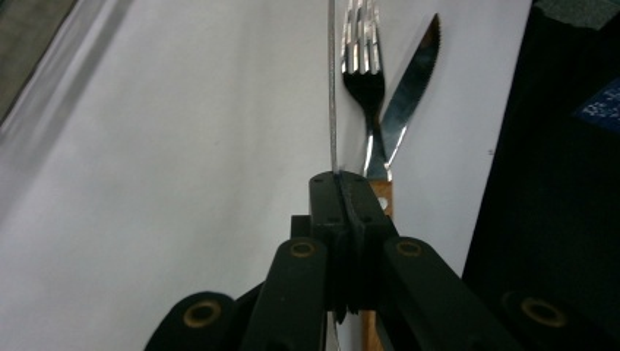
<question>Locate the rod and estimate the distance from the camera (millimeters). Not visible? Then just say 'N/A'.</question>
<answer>332,88, 174mm</answer>
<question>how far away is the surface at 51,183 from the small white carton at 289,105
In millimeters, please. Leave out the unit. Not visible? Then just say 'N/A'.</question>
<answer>N/A</answer>
